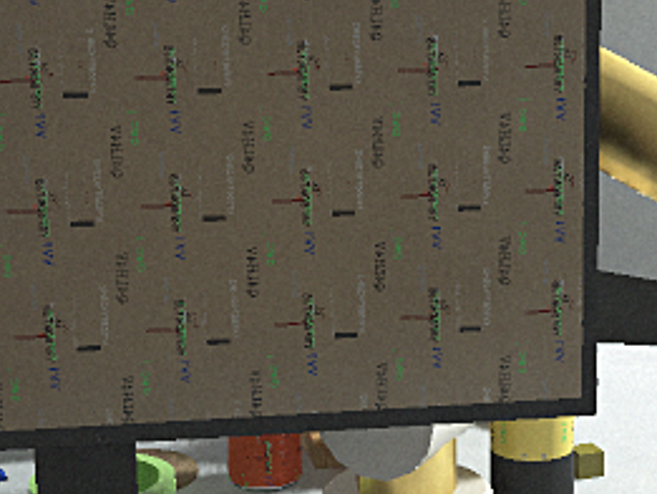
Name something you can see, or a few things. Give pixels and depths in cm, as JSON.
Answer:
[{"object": "monitor", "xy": [139, 172], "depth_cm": 105.9}]

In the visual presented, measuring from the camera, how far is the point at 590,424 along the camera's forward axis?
1.528 m

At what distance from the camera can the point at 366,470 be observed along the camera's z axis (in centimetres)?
127.9

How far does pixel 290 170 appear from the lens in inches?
41.96

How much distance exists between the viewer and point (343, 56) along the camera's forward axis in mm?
1052
